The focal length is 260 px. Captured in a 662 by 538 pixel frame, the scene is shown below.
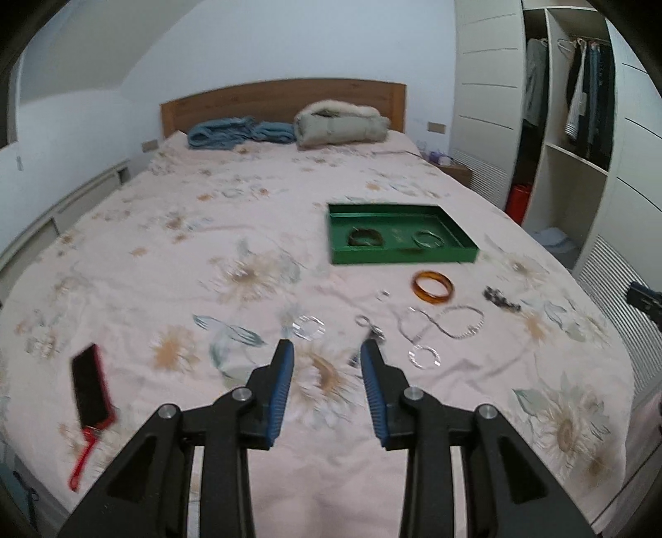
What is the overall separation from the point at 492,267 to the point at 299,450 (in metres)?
0.484

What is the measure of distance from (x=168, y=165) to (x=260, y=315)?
4.663 ft

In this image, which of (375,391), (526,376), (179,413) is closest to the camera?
(179,413)

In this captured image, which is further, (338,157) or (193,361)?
(338,157)

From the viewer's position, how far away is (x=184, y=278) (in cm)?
41.8

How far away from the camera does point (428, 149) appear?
1.728m

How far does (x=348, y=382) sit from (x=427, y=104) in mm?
2146

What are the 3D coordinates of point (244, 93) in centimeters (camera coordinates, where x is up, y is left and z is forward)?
(132.8, 60.2, 139.5)

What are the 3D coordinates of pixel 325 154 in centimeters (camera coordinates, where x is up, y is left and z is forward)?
(63.8, 1.7, 119.8)

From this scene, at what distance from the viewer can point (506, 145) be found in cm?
117.3

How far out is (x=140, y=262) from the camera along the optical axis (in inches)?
18.25

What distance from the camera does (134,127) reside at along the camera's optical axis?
4.487 ft

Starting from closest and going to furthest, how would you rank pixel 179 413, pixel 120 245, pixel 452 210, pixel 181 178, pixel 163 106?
pixel 179 413 < pixel 120 245 < pixel 452 210 < pixel 181 178 < pixel 163 106

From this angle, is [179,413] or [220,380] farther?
[220,380]

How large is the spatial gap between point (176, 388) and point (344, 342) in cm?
22.8

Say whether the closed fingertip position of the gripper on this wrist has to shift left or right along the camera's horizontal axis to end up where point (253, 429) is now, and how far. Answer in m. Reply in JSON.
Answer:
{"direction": "left", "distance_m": 0.022}

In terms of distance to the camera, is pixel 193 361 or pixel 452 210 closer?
pixel 193 361

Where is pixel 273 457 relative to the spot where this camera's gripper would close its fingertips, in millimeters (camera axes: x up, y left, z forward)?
(-145, 54, 74)

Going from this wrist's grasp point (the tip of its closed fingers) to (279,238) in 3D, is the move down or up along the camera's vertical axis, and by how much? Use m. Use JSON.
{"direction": "up", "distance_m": 0.119}

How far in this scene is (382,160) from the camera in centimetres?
116.4

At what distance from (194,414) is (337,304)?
0.317 metres

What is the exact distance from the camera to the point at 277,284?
408 mm

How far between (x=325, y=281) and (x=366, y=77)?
181.0 cm

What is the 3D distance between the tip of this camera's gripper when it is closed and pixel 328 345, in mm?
196

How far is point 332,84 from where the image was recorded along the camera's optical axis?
142.6 cm

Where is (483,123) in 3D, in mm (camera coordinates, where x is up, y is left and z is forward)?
(1123, -1122, 1334)

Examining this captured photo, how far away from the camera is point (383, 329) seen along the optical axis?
1.126ft
